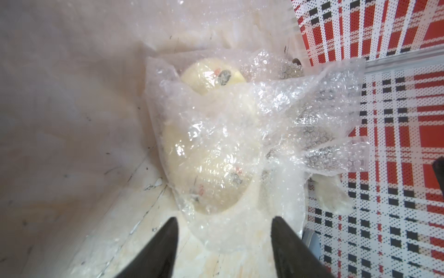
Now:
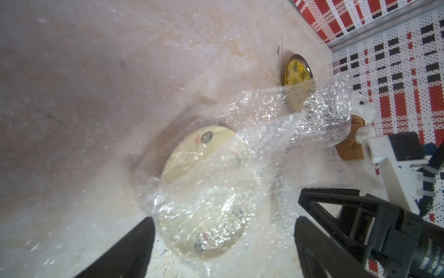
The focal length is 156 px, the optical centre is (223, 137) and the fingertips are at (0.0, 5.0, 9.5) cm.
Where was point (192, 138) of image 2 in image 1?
[212, 66]
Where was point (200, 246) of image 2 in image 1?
[195, 194]
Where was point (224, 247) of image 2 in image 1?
[215, 207]
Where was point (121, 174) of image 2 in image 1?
[126, 56]
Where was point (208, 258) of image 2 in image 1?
[200, 211]
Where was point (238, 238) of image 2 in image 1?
[229, 207]
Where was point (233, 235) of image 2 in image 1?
[226, 200]
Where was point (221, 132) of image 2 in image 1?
[238, 79]
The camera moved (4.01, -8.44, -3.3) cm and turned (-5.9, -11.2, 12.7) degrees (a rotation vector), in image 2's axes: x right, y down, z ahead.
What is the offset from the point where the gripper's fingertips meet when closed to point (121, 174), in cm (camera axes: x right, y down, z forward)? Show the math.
Match in image 1: (126, 56)
Lens distortion: small
With the camera's turn undone = (126, 56) rotated by (5.9, 11.2, -12.7) degrees = (145, 64)
Disparity in y = 64 − 174 = -110 px
Pixels from centre = 64 − 137 = -73 px
Depth = (focal length × move down − pixels from centre × move ahead) ÷ disparity = (156 × (-8.44) − (-73) × (-3.3)) ÷ (-110) = (-1316.64 − 240.9) ÷ (-110) = -1557.54 ÷ (-110) = 14.2 cm
Right of the camera ≈ -9.3 cm
Down from the camera ≈ 3.1 cm
From the fingertips = (right, down, depth) − fingertips = (-9.3, 3.1, 14.2) − (0.0, 5.0, 9.5) = (-9.3, -1.9, 4.7) cm
Would the fingertips close on that exact spot? no
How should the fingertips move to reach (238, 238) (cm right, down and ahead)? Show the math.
Match in image 1: (229, 207)
Lens distortion: small
With the camera's turn undone = (229, 207) rotated by (5.9, 11.2, -12.7) degrees = (273, 184)
Disparity in y = 184 − 238 = -54 px
Pixels from centre = 184 − 137 = 47 px
Depth = (focal length × move down − pixels from centre × move ahead) ÷ disparity = (156 × (-8.44) − 47 × (-3.3)) ÷ (-54) = (-1316.64 − (-155.1)) ÷ (-54) = -1161.54 ÷ (-54) = 21.5 cm
Right of the camera ≈ 2.1 cm
Down from the camera ≈ 13.1 cm
From the fingertips = (right, down, depth) − fingertips = (2.1, 13.1, 21.5) − (0.0, 5.0, 9.5) = (2.1, 8.1, 12.0) cm
Would the fingertips close on that exact spot? no
